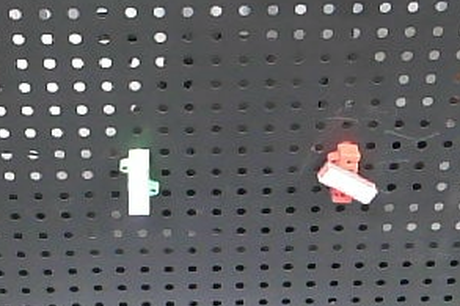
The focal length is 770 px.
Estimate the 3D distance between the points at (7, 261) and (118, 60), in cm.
17.2
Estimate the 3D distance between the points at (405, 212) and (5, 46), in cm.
27.1
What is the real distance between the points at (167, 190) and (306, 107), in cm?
10.3
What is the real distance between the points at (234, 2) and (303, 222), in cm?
16.1
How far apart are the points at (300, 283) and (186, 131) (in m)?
0.14
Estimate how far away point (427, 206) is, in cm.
49.7
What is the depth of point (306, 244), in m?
0.51
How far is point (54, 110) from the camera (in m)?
0.45
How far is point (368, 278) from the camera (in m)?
0.52
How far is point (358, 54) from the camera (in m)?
0.44
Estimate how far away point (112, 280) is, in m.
0.52
